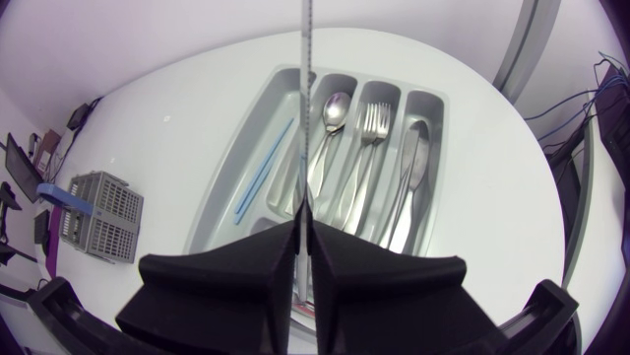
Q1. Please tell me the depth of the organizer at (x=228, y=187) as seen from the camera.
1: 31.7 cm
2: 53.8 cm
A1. 1: 31.7 cm

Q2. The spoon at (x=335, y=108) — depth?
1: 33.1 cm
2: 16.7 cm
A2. 1: 33.1 cm

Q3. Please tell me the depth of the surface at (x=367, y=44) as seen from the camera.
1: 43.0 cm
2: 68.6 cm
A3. 1: 43.0 cm

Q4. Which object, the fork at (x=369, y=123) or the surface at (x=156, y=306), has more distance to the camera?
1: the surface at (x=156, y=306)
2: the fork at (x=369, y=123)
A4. 2: the fork at (x=369, y=123)

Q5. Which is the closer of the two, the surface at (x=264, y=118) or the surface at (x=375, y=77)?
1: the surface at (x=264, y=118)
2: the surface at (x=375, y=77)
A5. 2: the surface at (x=375, y=77)

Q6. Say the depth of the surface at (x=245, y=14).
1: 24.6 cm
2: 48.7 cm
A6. 2: 48.7 cm

